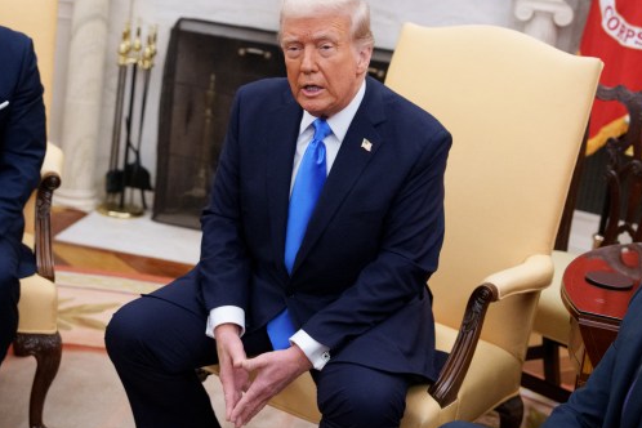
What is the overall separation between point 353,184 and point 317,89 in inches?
9.4

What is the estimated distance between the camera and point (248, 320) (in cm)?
274

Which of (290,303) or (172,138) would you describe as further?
(172,138)

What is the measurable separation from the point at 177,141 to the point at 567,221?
228 cm

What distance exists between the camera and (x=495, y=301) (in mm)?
2657

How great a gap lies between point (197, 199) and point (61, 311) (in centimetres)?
151

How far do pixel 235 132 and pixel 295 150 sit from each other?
179mm

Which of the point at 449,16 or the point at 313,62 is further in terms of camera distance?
the point at 449,16

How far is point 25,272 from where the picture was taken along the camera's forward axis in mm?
2997

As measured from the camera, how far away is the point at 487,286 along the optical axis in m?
2.63

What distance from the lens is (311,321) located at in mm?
2582

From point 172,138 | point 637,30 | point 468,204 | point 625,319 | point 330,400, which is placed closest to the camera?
point 625,319

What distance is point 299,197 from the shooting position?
2719 millimetres

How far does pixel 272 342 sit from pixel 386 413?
1.22 ft

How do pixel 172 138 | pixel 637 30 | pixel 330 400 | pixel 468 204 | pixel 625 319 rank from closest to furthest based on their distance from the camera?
1. pixel 625 319
2. pixel 330 400
3. pixel 468 204
4. pixel 637 30
5. pixel 172 138

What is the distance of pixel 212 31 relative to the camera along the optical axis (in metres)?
5.17

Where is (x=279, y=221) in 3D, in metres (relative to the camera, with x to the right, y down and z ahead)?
(-0.10, 0.02, 2.70)

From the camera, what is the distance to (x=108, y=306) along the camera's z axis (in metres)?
4.12

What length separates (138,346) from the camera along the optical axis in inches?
104

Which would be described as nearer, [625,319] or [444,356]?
[625,319]

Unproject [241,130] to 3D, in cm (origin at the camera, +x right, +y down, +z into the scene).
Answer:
(-20, -21, 280)

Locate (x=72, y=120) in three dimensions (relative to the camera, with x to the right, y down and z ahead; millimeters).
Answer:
(-1180, -444, 5332)

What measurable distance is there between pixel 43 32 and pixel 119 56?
185 cm
